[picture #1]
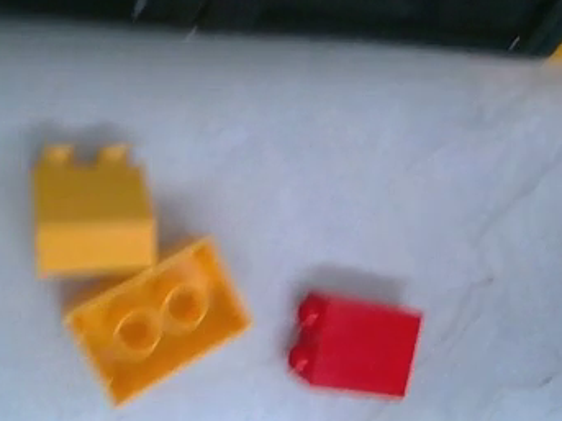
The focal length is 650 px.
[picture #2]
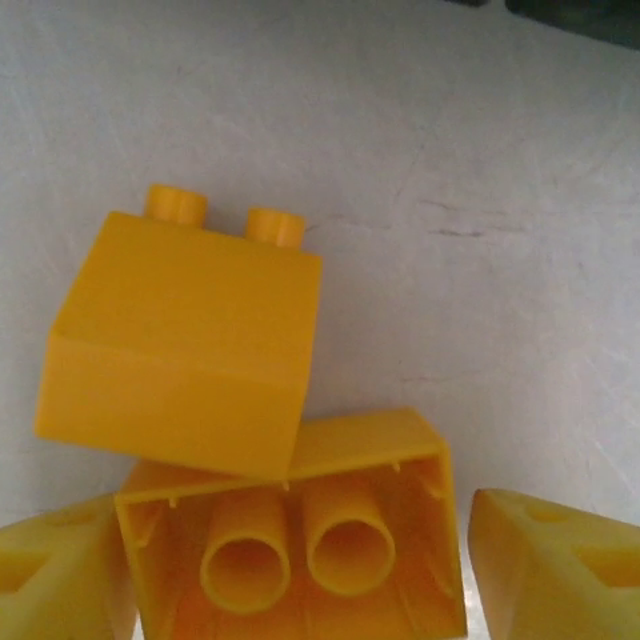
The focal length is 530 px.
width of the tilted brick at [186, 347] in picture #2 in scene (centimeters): 3.1
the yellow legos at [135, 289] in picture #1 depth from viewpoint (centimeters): 18.7
